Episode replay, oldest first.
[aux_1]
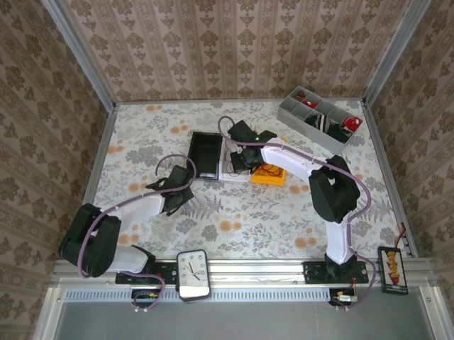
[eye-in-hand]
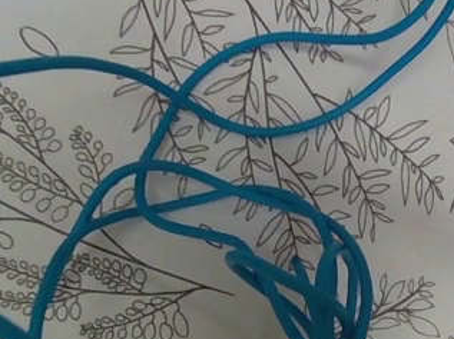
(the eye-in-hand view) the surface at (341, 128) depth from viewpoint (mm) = 111
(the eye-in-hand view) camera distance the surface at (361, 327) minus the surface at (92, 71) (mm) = -20
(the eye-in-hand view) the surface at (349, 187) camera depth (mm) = 109
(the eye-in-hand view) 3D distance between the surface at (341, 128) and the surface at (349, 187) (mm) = 12
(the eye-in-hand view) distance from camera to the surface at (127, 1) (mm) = 114
